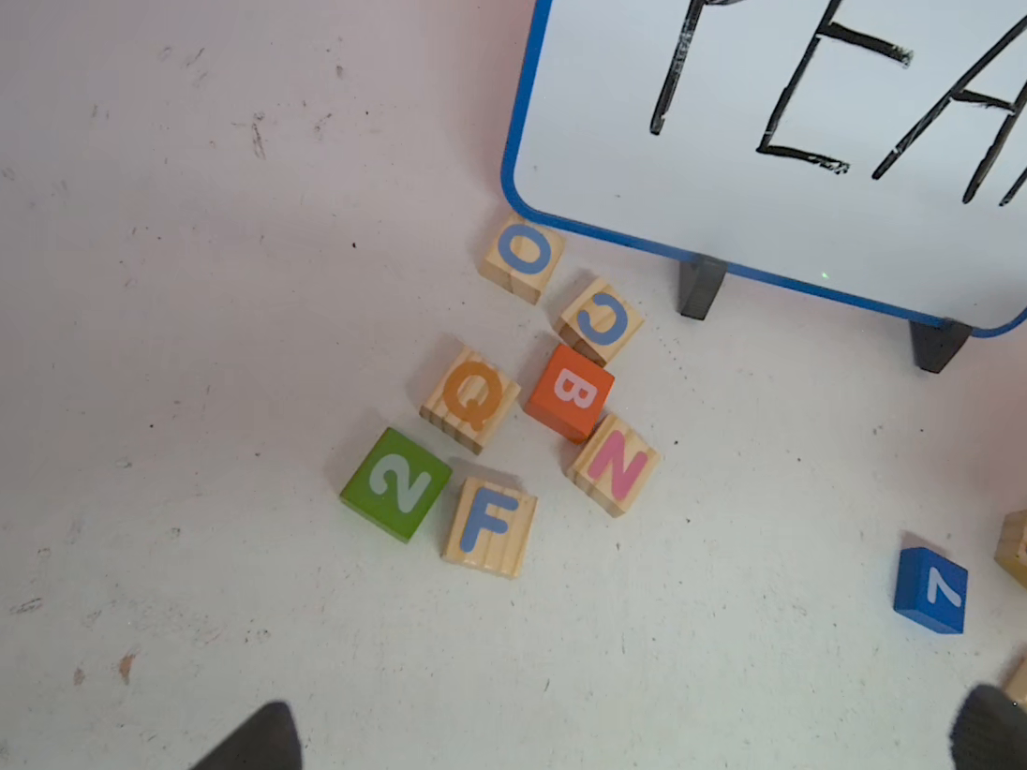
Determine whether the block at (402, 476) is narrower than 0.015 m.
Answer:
Nope.
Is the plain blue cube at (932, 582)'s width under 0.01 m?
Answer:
Nope.
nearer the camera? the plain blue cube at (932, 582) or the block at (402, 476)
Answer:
The block.
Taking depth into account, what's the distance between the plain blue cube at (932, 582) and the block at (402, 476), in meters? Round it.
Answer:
0.25 m.
